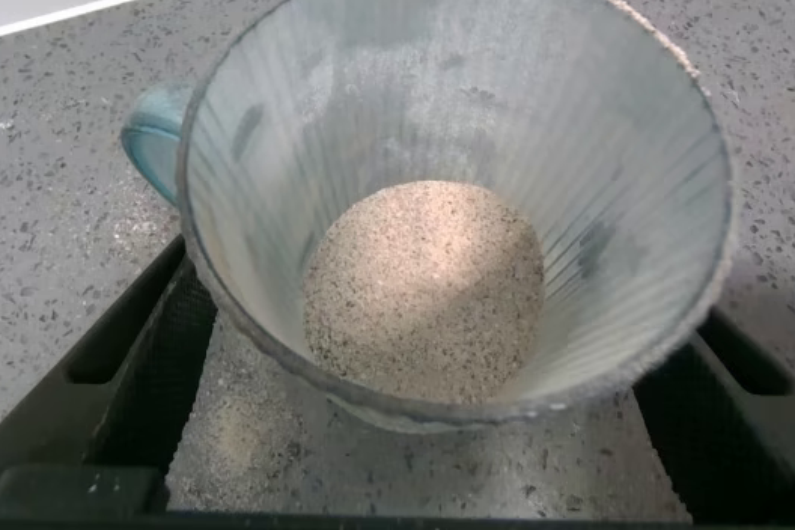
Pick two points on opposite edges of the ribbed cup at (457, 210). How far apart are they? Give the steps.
Physical span ~ 8.0 cm
Endpoints: (179, 210), (735, 210)
Span in the image = 735 - 179 = 556 px
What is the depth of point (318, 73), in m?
0.108
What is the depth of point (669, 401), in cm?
8.7
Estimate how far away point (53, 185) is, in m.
0.201
